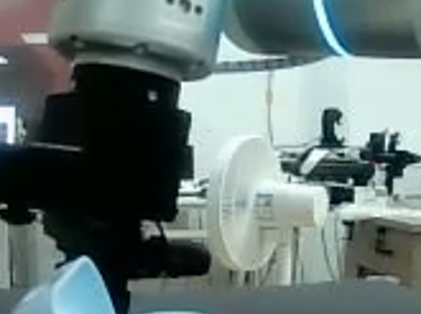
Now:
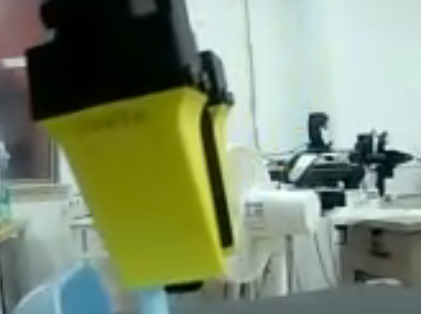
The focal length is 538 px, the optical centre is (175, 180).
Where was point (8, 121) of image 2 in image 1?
[26, 96]
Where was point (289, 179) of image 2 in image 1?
[300, 172]
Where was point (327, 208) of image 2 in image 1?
[336, 202]
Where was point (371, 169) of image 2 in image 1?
[381, 168]
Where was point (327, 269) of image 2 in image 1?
[332, 262]
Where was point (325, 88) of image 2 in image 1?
[341, 83]
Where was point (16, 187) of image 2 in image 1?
hidden
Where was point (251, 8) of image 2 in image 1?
out of view
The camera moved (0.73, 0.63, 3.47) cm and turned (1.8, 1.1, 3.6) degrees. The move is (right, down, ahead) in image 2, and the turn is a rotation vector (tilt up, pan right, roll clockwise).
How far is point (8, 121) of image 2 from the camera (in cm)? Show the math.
In image 1: (26, 96)
Lens distortion: too large to triangulate
Estimated depth ≈ 283.4 cm
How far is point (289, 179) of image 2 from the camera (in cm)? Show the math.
In image 1: (300, 172)
Lens distortion: small
Without the rotation = (300, 172) rotated by (-1.8, -1.1, -3.6) degrees = (289, 181)
Parallax in y = 181 − 179 = 2 px, too small to triangulate
Estimated depth ≈ 173.4 cm
